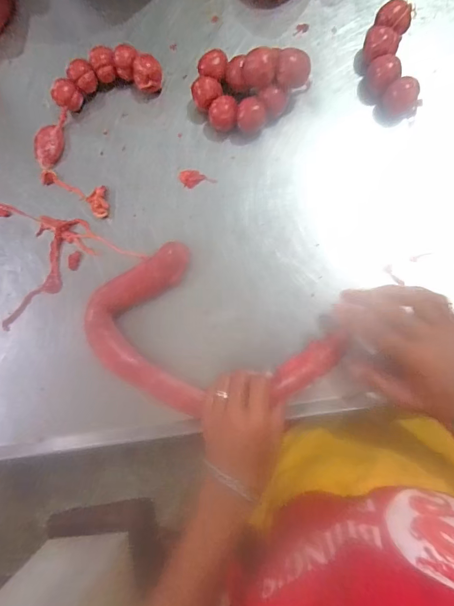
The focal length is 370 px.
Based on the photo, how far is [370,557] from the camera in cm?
23.1

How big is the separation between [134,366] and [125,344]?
2.8 cm

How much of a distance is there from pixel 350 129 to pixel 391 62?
0.074 m

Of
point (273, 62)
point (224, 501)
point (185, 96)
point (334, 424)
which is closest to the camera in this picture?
point (224, 501)

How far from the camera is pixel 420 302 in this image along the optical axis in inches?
13.54

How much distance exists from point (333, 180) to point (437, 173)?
0.119m

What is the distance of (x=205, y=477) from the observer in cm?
36.8

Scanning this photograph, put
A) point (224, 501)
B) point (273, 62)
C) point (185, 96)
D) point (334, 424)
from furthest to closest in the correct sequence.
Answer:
point (334, 424), point (185, 96), point (273, 62), point (224, 501)

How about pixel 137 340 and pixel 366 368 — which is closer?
pixel 366 368

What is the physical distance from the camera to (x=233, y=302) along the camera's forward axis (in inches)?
17.46

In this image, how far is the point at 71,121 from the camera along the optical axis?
0.473 m

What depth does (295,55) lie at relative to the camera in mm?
386

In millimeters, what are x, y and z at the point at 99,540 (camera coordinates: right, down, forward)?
(-406, 757, 1177)

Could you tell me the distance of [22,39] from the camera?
0.484m

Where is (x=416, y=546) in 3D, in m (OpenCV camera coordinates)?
(0.125, 0.161, 0.243)

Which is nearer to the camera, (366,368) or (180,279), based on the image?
(366,368)

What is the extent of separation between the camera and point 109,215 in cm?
46.3

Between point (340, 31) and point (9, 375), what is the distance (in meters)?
0.587

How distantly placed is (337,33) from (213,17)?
15.3 centimetres

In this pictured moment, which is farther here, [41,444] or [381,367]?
[41,444]

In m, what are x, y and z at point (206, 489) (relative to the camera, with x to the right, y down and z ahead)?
(-0.020, 0.183, 0.362)

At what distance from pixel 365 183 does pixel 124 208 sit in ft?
0.970

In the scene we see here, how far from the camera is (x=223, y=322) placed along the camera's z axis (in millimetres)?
443
